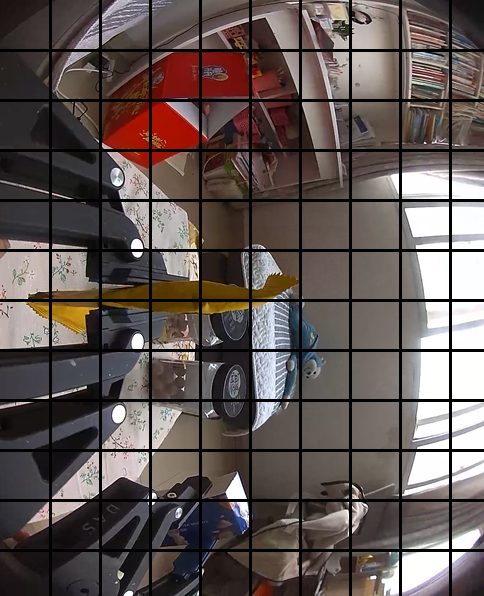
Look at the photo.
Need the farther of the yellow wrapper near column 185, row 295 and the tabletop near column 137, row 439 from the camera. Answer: tabletop
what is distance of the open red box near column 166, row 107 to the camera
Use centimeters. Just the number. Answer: 45.4
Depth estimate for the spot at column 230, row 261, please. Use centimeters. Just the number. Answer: 73.1
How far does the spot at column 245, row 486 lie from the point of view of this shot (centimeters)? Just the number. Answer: 108.9
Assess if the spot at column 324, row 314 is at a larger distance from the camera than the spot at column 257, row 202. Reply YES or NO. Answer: NO
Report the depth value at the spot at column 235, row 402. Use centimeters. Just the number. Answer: 35.6
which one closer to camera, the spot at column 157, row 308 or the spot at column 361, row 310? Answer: spot at column 157, row 308
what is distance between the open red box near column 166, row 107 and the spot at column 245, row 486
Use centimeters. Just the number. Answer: 187.2
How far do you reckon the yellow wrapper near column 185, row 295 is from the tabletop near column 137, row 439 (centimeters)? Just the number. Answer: 40.0
